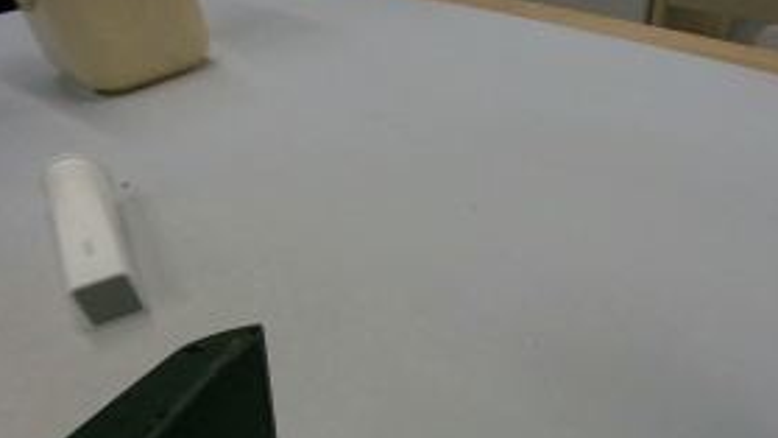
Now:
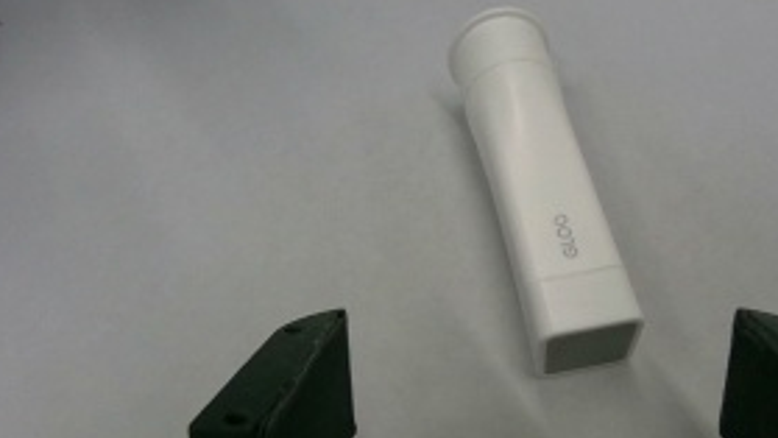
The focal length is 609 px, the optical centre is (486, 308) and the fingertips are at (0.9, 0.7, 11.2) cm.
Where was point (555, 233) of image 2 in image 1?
[82, 247]
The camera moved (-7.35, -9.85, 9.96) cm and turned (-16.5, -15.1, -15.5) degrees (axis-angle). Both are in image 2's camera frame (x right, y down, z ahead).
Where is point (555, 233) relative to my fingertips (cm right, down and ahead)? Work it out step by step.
Same point in image 1: (82, 247)
Lens distortion: small
Corrected for the turn = (82, 247) rotated by (16.5, 15.1, 15.5) degrees = (308, -5)
Disparity in x = 308 - 555 = -247 px
Pixels from centre = 308 - 486 = -178 px
Depth = (focal length * move right - pixels from centre * move ahead) / disparity = (609 * (-7.35) - (-178) * 9.96) / (-247) = (-4476.15 - (-1772.88)) / (-247) = -2703.27 / (-247) = 10.9 cm
Right of the camera = (x - centre x) * depth / focal length = (555 - 486) * 10.9 / 609 = 1.2 cm
Down from the camera = (y - centre y) * depth / focal length = (233 - 308) * 10.9 / 609 = -1.3 cm
Offset = (right, down, depth) - fingertips = (1.2, -1.3, 10.9) - (0.9, 0.7, 11.2) = (0.3, -2.0, -0.3) cm
Would closing now pinch that exact spot? no
